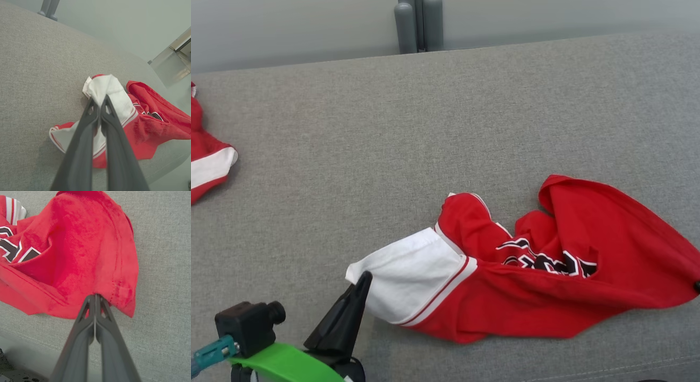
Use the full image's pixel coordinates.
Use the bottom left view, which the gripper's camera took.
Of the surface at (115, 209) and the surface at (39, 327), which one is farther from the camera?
surface at (39, 327)
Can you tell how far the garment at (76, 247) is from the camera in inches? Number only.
8.3
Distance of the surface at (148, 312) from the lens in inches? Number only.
7.4
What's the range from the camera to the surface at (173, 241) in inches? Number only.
7.9
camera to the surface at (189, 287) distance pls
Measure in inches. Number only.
7.2
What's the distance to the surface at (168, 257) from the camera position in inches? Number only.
7.8
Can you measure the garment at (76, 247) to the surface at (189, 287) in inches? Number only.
5.9
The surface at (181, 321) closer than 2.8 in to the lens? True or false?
False.
